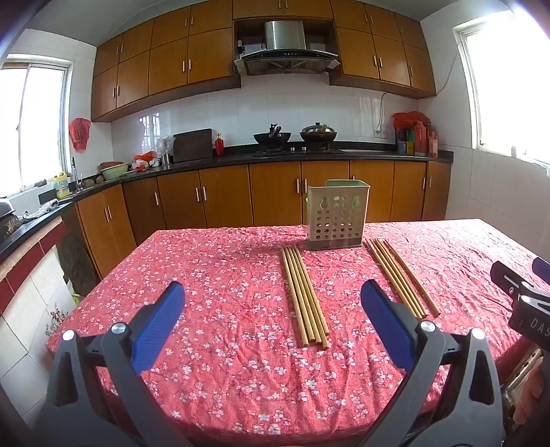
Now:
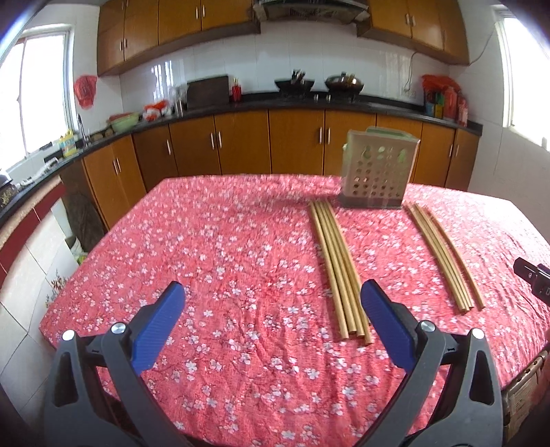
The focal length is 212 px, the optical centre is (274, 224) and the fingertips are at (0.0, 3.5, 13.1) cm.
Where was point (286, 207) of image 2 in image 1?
[261, 253]
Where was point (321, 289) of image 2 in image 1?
[287, 312]
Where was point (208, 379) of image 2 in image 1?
[200, 377]
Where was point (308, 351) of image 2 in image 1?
[277, 355]
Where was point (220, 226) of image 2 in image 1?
[207, 269]
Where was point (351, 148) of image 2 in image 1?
[310, 200]
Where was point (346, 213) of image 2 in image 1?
[311, 254]
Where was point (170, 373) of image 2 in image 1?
[170, 375]
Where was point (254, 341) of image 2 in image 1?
[235, 349]
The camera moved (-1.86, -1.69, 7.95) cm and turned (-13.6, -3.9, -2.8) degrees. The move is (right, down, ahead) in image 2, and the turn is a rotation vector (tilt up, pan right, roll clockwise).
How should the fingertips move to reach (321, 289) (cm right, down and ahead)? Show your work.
In image 1: (287, 312)
Lens distortion: too large to triangulate
Depth by eye ≈ 23.1 cm
Right of the camera ≈ 5.4 cm
Down from the camera ≈ 7.4 cm
From the fingertips = (right, down, depth) - fingertips = (5.4, 7.4, 23.1) - (0.0, 3.5, 13.1) = (5.4, 3.9, 10.0) cm
If I closed now, would that point be between the fingertips? no
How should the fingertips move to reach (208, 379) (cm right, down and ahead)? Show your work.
In image 1: (200, 377)
Lens distortion: large, but it mostly cancels out here
With the camera's turn undone = (200, 377) rotated by (13.6, 3.9, 2.8) degrees = (219, 306)
Disparity in y = 306 - 379 = -73 px
Pixels from centre = 306 - 224 = 82 px
Depth = (focal length × move down - pixels from centre × move ahead) / disparity = (212 × (-1.69) - 82 × 7.95) / (-73) = (-358.28 - 651.9) / (-73) = -1010.18 / (-73) = 13.8 cm
Right of the camera ≈ -5.5 cm
Down from the camera ≈ 13.1 cm
From the fingertips = (right, down, depth) - fingertips = (-5.5, 13.1, 13.8) - (0.0, 3.5, 13.1) = (-5.5, 9.6, 0.7) cm
If I closed now, would that point be between the fingertips? no
